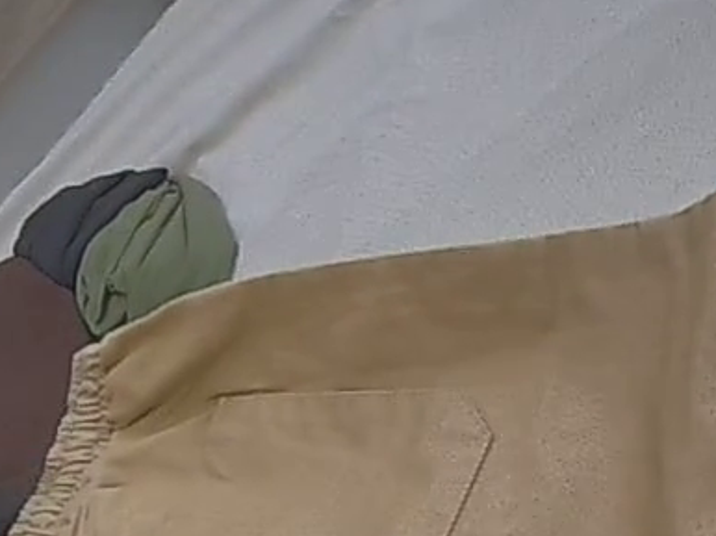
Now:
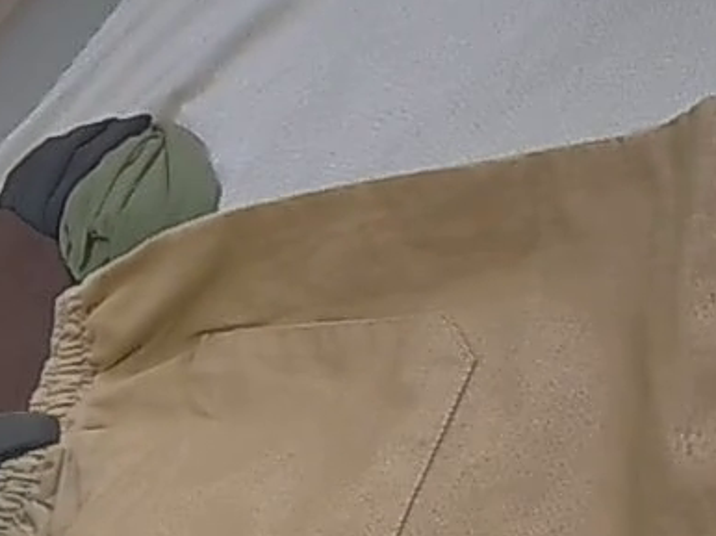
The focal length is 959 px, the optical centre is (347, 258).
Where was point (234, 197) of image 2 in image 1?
[253, 261]
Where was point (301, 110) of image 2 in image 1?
[317, 171]
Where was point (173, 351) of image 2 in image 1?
[190, 413]
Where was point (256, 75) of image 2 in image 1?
[272, 132]
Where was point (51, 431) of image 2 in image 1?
[60, 481]
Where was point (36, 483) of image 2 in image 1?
out of view
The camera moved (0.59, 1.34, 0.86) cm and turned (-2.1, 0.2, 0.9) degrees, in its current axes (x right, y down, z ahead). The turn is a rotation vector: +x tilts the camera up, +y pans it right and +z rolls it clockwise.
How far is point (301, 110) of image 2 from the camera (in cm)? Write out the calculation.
Match in image 1: (317, 171)
Lens distortion: small
Corrected for the turn = (317, 171) rotated by (2.1, -0.2, -0.9) degrees = (312, 136)
Shift in y = 136 - 110 = 26 px
Pixels from centre = 136 - 258 = -122 px
Depth = (focal length · move down - pixels from centre · move ahead) / shift = (959 · 1.34 - (-122) · 0.86) / 26 = (1285.06 - (-104.92)) / 26 = 1389.98 / 26 = 53.5 cm
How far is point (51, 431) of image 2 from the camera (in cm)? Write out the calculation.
Match in image 1: (60, 481)
Lens distortion: too large to triangulate
Depth by eye ≈ 35.9 cm
